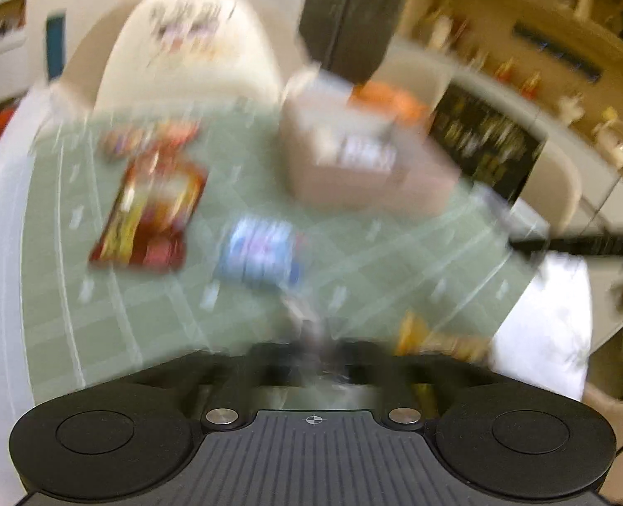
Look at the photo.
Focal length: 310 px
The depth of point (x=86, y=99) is 432 millimeters.
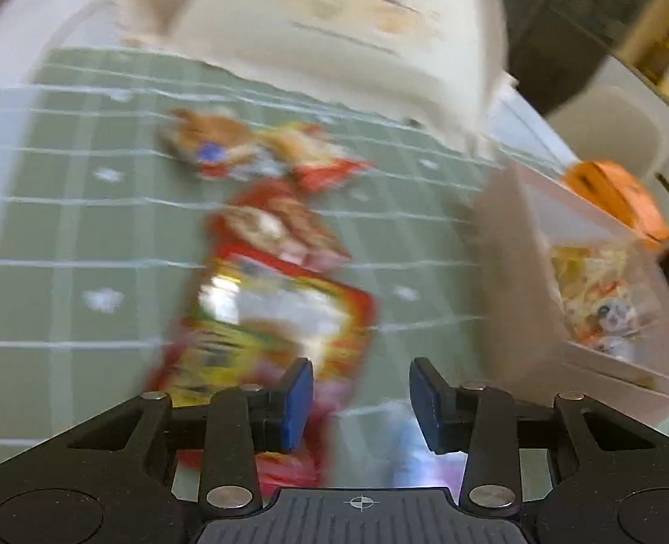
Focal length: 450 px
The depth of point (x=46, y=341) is 186 millimeters.
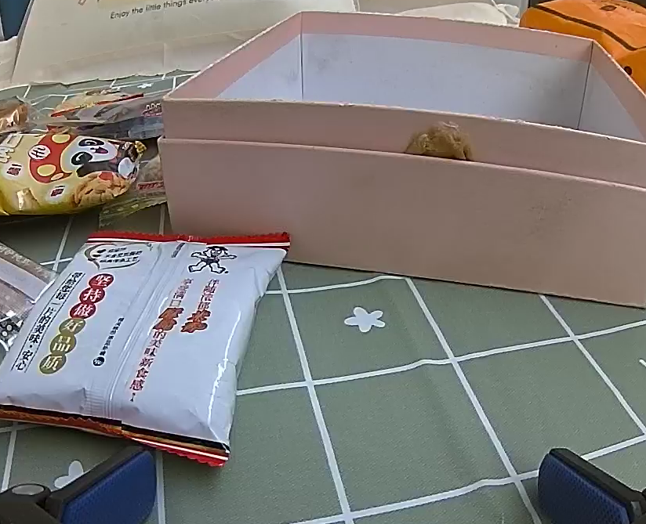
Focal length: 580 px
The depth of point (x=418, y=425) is 163 millimeters.
